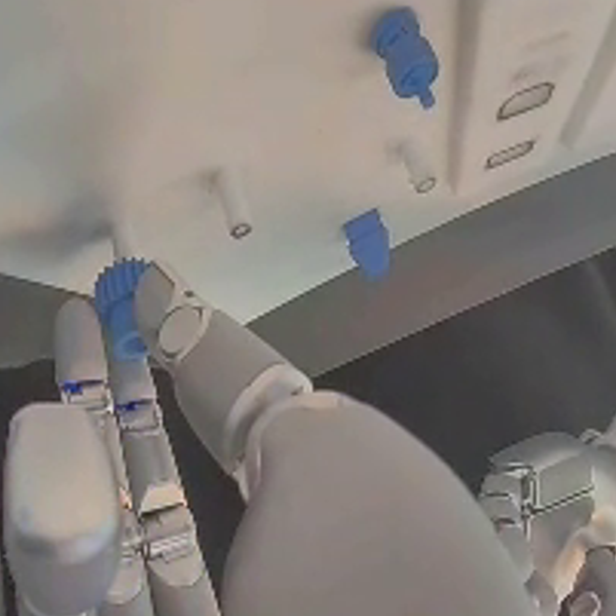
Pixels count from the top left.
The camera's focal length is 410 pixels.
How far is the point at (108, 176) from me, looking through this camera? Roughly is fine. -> 4 inches
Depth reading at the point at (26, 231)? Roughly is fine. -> 4 inches
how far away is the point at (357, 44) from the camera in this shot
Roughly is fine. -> 4 inches
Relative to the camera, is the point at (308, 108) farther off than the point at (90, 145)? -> Yes
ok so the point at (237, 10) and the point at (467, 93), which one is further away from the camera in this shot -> The point at (467, 93)
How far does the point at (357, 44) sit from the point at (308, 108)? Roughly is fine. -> 1 inch
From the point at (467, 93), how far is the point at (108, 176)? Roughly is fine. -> 5 inches
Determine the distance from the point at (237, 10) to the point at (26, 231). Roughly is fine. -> 3 inches
